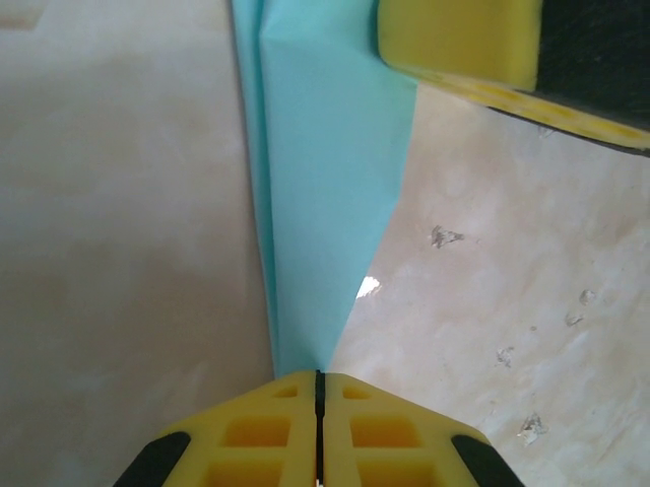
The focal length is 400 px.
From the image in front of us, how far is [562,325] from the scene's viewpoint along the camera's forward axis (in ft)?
0.497

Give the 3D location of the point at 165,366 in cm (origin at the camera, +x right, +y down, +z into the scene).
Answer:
(-3.4, 2.7, 8.8)

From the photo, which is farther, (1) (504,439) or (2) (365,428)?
(1) (504,439)

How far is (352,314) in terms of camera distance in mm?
108

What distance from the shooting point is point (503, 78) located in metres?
0.067

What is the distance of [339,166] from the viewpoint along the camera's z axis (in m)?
0.098

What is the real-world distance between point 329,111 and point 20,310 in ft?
0.249

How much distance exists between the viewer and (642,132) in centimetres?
6.6

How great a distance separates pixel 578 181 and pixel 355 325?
0.322 ft

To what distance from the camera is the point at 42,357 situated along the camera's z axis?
77 millimetres

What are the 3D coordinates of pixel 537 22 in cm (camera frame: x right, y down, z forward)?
(3.5, -3.5, 6.2)

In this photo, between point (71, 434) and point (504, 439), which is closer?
point (71, 434)

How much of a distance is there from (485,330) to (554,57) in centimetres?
9.3

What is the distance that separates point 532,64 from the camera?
0.064m

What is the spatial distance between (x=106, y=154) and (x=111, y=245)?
0.058 ft

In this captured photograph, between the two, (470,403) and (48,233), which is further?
(470,403)

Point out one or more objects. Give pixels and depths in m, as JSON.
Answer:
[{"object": "paper", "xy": [325, 183], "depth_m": 0.097}]

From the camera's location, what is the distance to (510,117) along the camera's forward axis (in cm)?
12.0
